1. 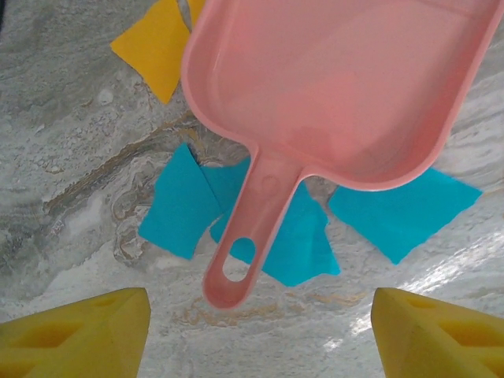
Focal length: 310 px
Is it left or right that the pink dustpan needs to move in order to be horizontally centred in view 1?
Left
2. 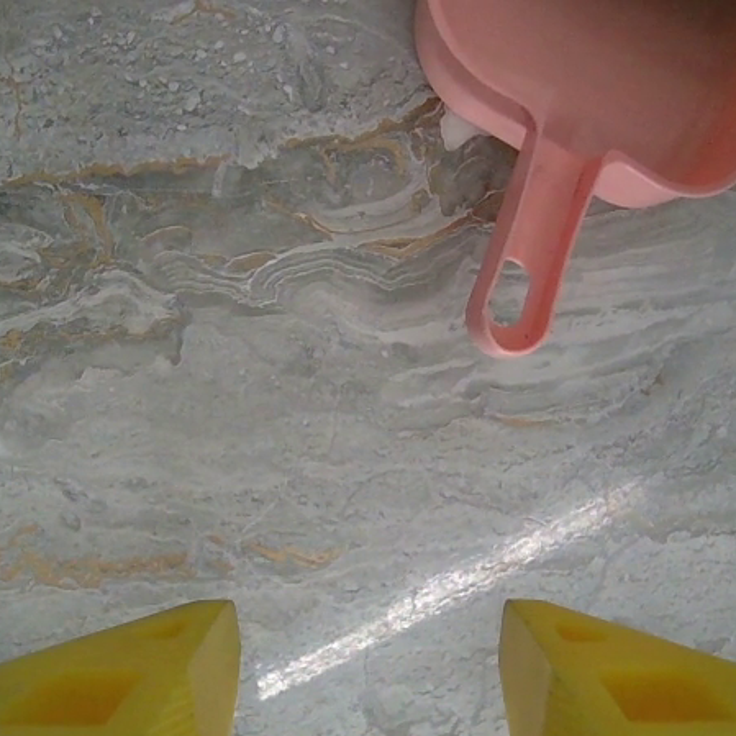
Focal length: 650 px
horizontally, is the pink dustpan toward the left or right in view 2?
Right
